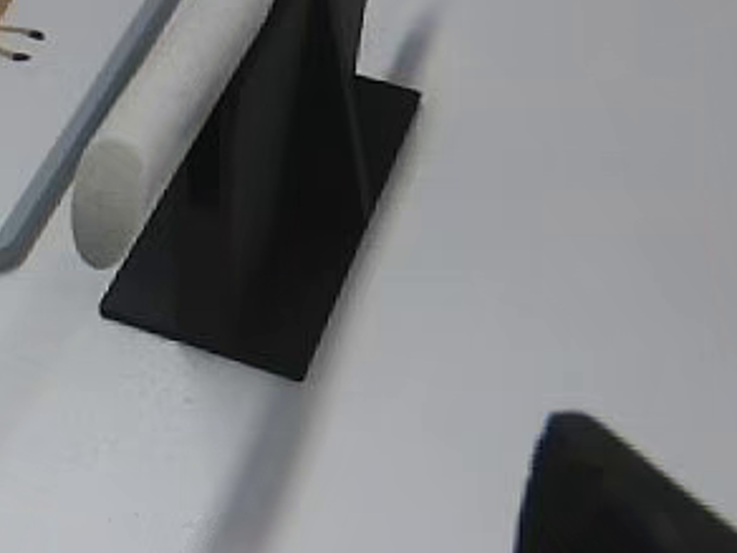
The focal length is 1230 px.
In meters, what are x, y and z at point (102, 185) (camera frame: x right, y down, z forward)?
(-0.061, -0.021, 0.280)

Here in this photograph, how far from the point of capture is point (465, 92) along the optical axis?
20.80 inches

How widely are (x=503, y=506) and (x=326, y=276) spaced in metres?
0.104

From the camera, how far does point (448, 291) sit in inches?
18.09

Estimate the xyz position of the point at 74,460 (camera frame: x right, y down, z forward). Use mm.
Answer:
(-95, 60, 396)

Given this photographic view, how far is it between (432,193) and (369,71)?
73 mm

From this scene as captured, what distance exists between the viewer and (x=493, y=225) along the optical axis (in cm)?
48.3

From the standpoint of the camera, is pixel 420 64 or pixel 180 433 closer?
pixel 180 433

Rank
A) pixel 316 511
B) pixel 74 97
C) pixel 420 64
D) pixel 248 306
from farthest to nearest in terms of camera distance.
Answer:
pixel 420 64 → pixel 74 97 → pixel 248 306 → pixel 316 511

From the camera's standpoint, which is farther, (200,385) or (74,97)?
(74,97)

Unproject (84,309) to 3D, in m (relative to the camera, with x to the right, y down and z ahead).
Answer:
(-0.101, 0.012, 0.434)

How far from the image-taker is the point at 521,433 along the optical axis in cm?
42.5

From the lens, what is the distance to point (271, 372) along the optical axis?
16.78 inches

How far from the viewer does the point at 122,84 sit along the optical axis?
1.670 feet

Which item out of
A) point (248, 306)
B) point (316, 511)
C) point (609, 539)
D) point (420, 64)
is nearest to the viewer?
point (609, 539)

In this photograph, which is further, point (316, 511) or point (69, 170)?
point (69, 170)

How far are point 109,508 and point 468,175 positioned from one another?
0.199 metres

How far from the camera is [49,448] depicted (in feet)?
1.304

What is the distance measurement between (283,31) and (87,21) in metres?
0.189

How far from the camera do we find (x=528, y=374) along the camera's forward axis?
440 millimetres

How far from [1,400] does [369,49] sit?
0.753 ft

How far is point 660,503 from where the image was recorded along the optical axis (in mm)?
102

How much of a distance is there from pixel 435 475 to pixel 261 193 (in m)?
0.109
